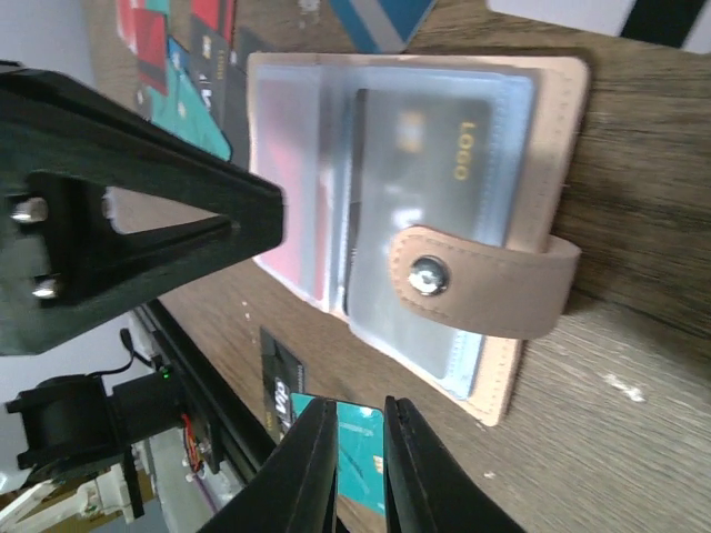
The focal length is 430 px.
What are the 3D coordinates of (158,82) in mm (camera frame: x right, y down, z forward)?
(-152, -143, 335)

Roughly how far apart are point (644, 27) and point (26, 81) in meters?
0.14

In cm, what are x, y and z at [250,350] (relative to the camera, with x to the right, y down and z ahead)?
(-7.0, 5.7, 29.5)

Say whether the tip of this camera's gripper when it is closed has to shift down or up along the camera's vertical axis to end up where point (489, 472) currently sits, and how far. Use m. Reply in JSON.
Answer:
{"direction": "down", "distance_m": 0.034}

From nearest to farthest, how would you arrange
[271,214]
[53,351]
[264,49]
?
[271,214]
[264,49]
[53,351]

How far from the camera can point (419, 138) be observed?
129mm

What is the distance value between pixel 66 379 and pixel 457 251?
443 millimetres

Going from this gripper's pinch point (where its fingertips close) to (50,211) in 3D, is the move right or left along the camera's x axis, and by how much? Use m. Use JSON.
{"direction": "left", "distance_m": 0.077}

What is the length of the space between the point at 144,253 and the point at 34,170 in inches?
1.55

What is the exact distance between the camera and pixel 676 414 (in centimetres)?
9.5

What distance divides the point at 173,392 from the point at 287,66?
1.237 feet

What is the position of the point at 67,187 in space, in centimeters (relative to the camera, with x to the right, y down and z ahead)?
(-7.7, -2.1, 11.6)

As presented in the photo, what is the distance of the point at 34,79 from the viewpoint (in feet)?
0.37

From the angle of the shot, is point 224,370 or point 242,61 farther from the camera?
point 224,370

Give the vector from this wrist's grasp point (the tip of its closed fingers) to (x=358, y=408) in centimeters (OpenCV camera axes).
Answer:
(0.1, 3.1, 10.5)

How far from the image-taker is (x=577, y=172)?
101 millimetres

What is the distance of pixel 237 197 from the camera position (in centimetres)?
12.1

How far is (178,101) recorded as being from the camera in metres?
0.31

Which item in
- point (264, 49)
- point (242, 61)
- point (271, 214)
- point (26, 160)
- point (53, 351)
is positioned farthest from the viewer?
point (53, 351)

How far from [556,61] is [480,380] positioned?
88mm

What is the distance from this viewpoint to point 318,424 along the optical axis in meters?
0.08

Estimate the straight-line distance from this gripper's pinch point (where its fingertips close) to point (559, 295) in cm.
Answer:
5.4

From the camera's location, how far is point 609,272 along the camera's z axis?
10.0 centimetres

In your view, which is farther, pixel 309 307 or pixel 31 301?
pixel 309 307

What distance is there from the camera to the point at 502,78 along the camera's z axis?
0.343ft

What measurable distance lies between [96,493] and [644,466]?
152.2cm

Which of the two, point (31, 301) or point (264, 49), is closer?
point (31, 301)
